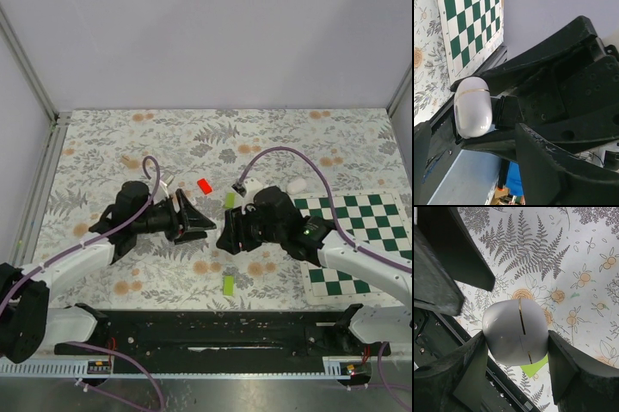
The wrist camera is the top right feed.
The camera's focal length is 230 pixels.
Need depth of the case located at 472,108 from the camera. Somewhere near 15.9 cm.
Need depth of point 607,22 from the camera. Somewhere near 69.6 cm.
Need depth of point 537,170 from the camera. Somewhere near 9.7 cm.
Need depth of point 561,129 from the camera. Somewhere near 17.4 cm.
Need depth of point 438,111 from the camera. Somewhere near 41.6 cm.
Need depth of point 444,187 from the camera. Somewhere near 48.2 cm.
